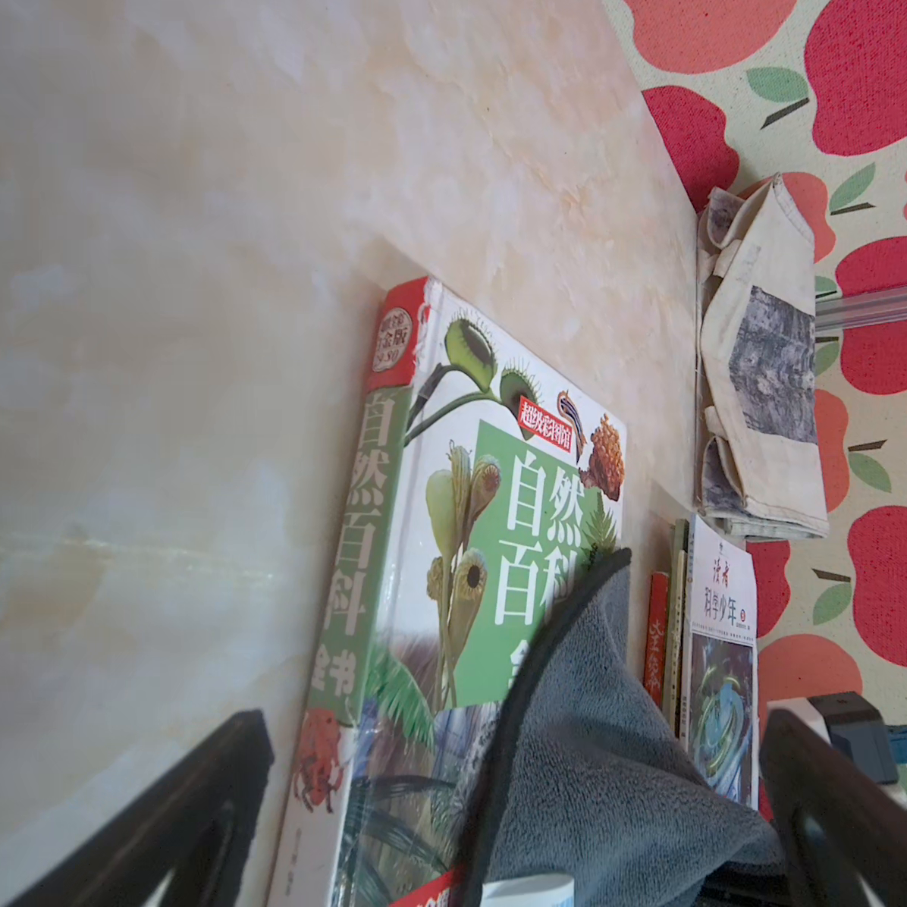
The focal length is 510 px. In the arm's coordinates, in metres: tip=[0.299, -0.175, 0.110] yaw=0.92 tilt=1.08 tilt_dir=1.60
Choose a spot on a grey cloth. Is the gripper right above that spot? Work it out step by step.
Grey cloth: at (597, 804)
Spot straight below the gripper: (244, 650)
Offset right in the picture ≈ 0.128 m
Offset up in the picture ≈ -0.079 m
Picture right, in the arm's axes = (cos(yaw), sin(yaw)) = (cos(0.92), sin(0.92)) = (0.606, 0.796)
Picture up, in the arm's axes = (-sin(yaw), cos(yaw)) = (-0.796, 0.606)
Move = offset right · picture right + offset up · picture up = 0.128 · (0.606, 0.796) + (-0.079) · (-0.796, 0.606) = (0.140, 0.054) m
New position = tip + move = (0.299, -0.175) + (0.140, 0.054) = (0.439, -0.121) m
Length of the move = √(0.140² + 0.054²) = 0.150 m
Lined up (within 0.02 m)? 0.150 ≥ 0.02, so no
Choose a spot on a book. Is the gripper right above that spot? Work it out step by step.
Book: at (481, 516)
Spot straight below the gripper: (244, 650)
Offset right in the picture ≈ 0.075 m
Offset up in the picture ≈ 0.036 m
Picture right, in the arm's axes = (cos(yaw), sin(yaw)) = (cos(0.92), sin(0.92)) = (0.606, 0.796)
Picture up, in the arm's axes = (-sin(yaw), cos(yaw)) = (-0.796, 0.606)
Move = offset right · picture right + offset up · picture up = 0.075 · (0.606, 0.796) + 0.036 · (-0.796, 0.606) = (0.017, 0.082) m
New position = tip + move = (0.299, -0.175) + (0.017, 0.082) = (0.316, -0.093) m
Length of the move = √(0.017² + 0.082²) = 0.084 m
Lined up (within 0.02 m)? 0.084 ≥ 0.02, so no
